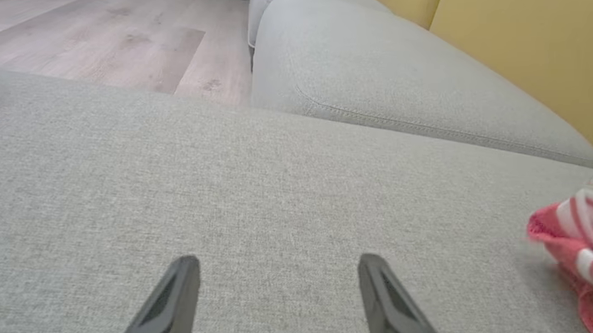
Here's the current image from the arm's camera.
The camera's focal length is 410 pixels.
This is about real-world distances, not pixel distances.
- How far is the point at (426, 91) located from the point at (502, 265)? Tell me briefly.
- 49.2 cm or so.
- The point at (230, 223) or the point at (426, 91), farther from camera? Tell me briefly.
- The point at (426, 91), I'd say.
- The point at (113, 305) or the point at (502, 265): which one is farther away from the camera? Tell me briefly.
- It would be the point at (502, 265).
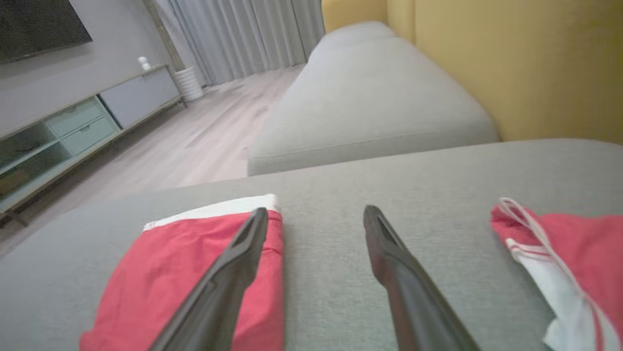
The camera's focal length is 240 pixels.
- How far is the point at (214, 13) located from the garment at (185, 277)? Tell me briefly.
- 407.2 cm or so.
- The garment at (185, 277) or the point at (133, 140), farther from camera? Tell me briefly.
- The point at (133, 140), I'd say.
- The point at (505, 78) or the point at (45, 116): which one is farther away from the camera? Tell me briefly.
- It would be the point at (45, 116).
